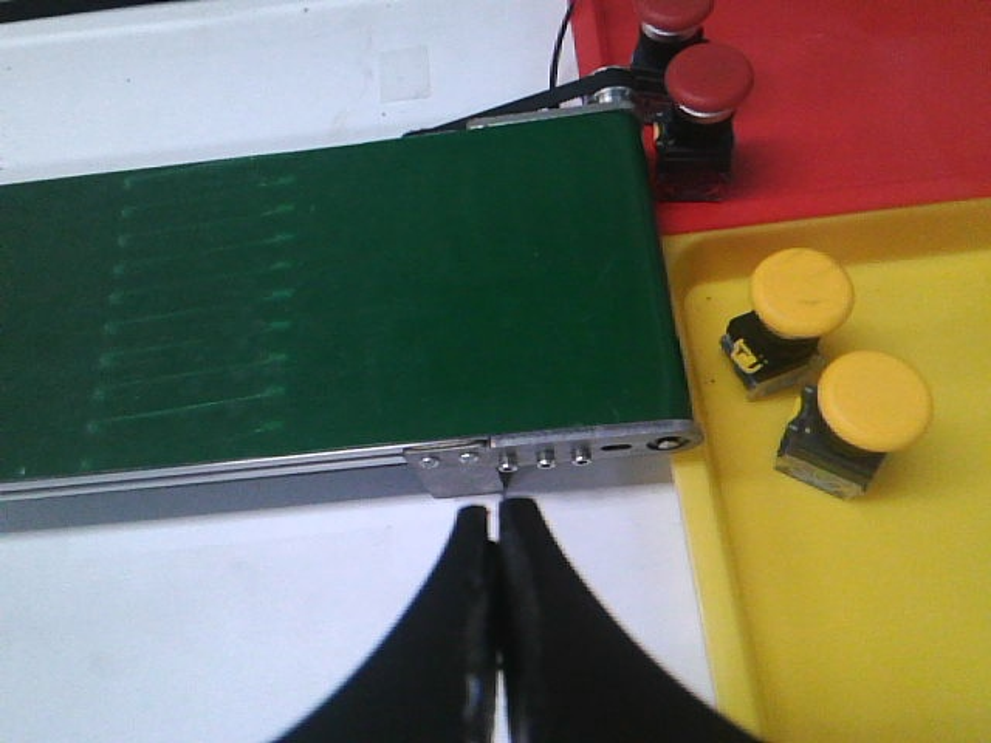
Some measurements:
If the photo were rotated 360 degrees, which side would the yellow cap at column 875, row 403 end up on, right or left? right
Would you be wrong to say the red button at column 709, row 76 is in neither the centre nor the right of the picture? yes
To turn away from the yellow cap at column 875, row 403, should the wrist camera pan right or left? left
